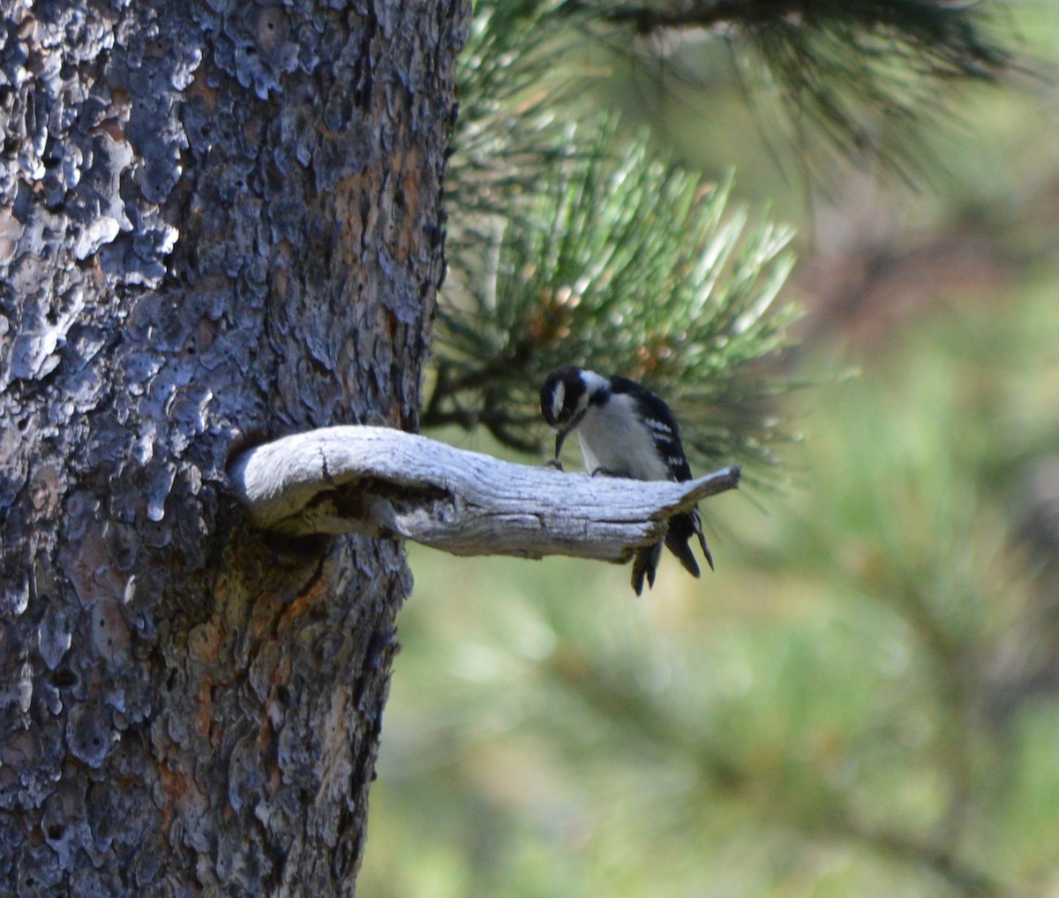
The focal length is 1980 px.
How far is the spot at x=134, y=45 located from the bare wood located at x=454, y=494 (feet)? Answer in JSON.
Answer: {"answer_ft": 1.3}
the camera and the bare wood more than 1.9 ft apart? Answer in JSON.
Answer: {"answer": true}
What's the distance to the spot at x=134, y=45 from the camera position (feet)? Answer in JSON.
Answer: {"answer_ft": 4.4}
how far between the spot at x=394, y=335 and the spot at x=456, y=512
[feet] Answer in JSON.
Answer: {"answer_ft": 0.8}
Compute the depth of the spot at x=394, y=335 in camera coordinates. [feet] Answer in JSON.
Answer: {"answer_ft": 4.7}
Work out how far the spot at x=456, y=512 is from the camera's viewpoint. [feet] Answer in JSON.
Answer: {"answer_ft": 4.1}
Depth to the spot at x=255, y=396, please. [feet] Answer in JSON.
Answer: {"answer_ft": 4.5}
